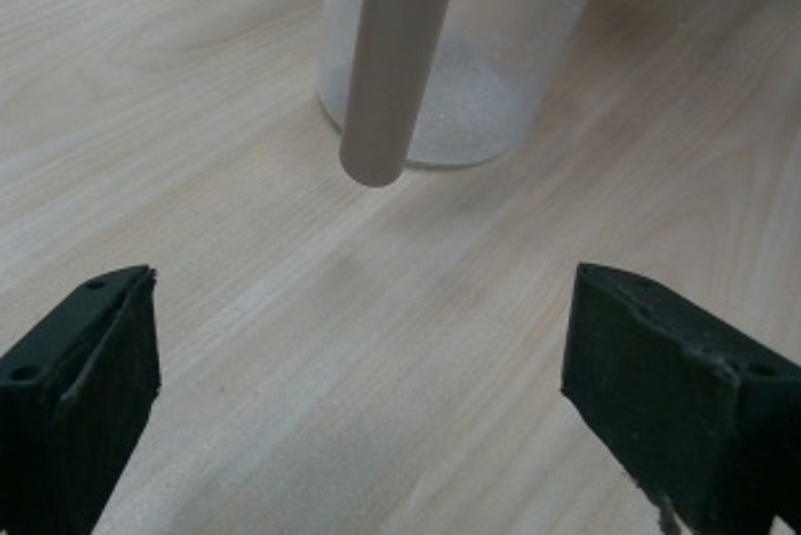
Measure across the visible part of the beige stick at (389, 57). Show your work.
Real size ≈ 1.7 cm
Endpoints: (356, 48), (429, 68)
Size in the image = √((429 − 356)² + (68 − 48)²) = 76 px
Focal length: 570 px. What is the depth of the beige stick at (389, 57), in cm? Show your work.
Distance from the camera = focal length × real size ÷ size in the image = 570 × 1.7 ÷ 76 = 12.8 cm
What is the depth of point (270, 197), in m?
0.18
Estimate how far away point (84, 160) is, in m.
0.18
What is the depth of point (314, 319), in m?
0.15
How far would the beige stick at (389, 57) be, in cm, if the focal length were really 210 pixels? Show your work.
Distance from the camera = focal length × real size ÷ size in the image = 210 × 1.7 ÷ 76 = 4.7 cm
